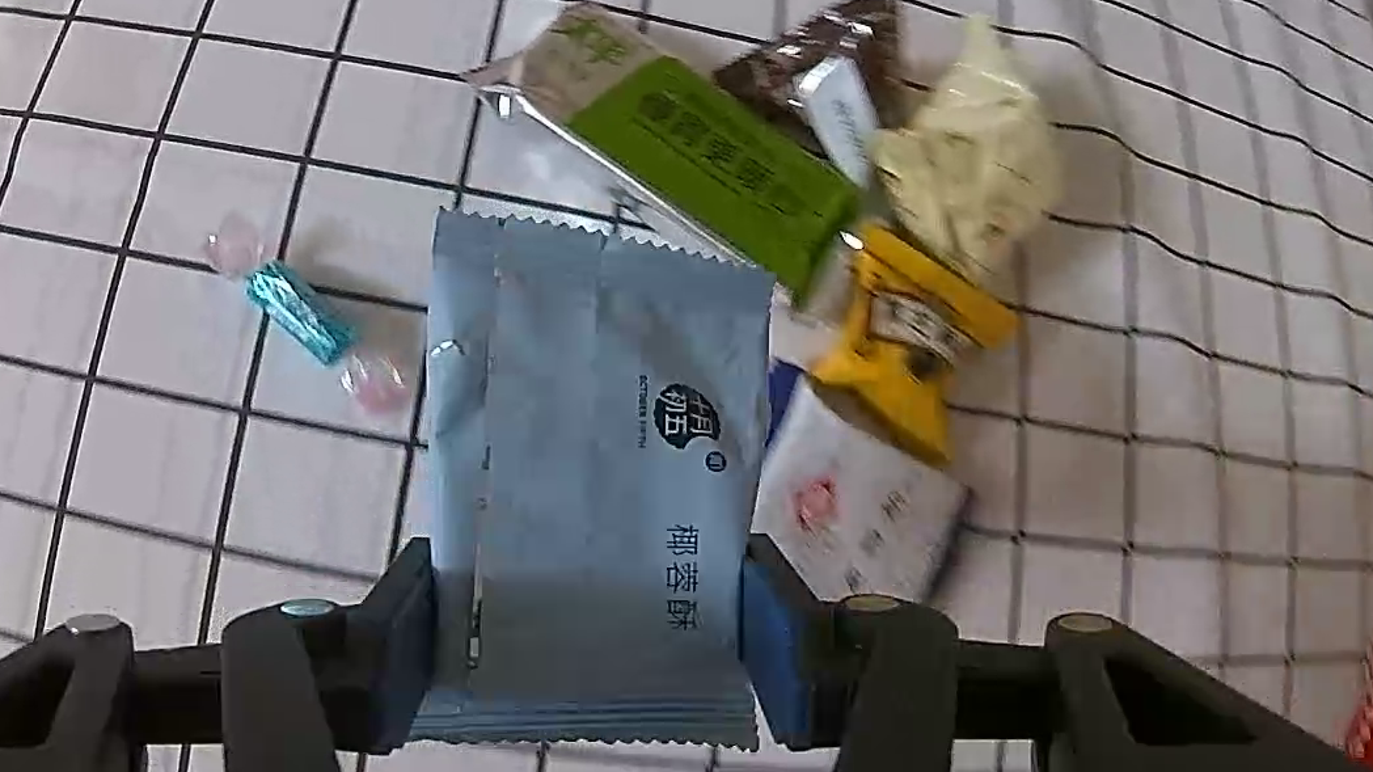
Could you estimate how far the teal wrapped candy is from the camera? 25.7 cm
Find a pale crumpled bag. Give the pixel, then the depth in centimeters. (967, 147), 26.3 cm
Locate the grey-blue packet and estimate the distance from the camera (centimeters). (600, 451), 13.9 cm
